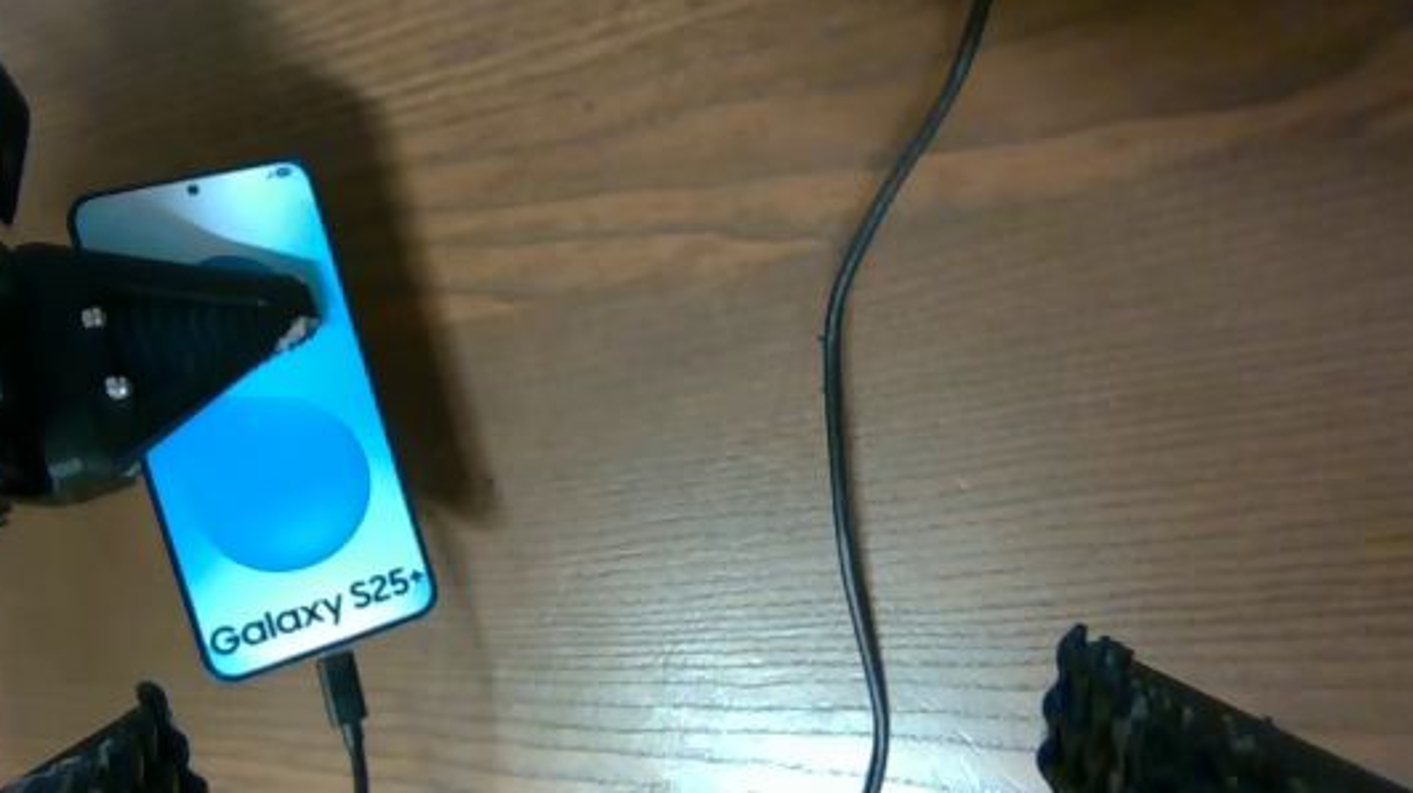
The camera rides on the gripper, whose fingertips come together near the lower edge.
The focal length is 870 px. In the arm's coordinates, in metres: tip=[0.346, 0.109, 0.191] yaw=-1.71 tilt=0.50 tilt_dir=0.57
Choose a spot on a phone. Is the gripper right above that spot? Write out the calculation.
Phone: pixel (275, 485)
Where the gripper would land: (799, 521)
Offset right in the picture ≈ -0.156 m
Offset up in the picture ≈ 0.010 m
Picture right, in the arm's axes = (cos(yaw), sin(yaw)) = (cos(-1.71), sin(-1.71)) = (-0.139, -0.990)
Picture up, in the arm's axes = (-sin(yaw), cos(yaw)) = (0.990, -0.139)
Move = offset right × picture right + offset up × picture up = -0.156 × (-0.139, -0.990) + 0.010 × (0.990, -0.139) = (0.032, 0.153) m
Target = tip + move = (0.346, 0.109) + (0.032, 0.153) = (0.378, 0.262) m
Length of the move = √(0.032² + 0.153²) = 0.156 m
Lined up (within 0.02 m)? 0.156 ≥ 0.02, so no
